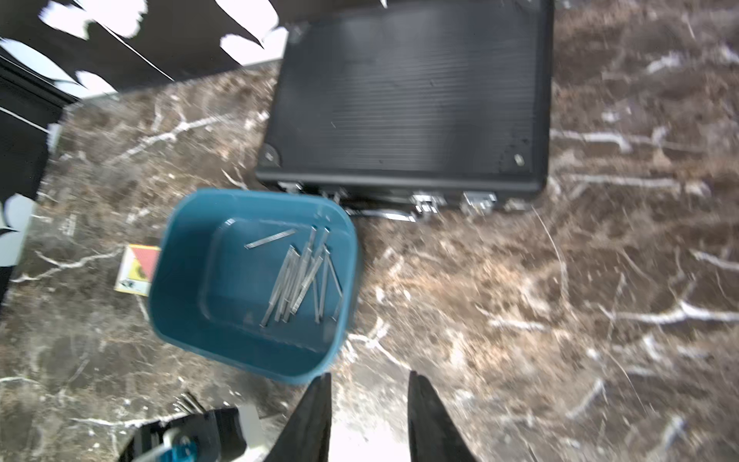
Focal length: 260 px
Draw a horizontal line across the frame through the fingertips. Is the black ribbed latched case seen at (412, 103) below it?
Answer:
No.
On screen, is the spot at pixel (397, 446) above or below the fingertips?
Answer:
Below.
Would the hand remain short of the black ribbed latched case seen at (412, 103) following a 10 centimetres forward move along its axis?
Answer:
Yes.
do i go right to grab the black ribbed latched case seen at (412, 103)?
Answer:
Yes.
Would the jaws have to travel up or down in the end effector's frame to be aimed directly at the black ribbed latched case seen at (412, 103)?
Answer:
Up.
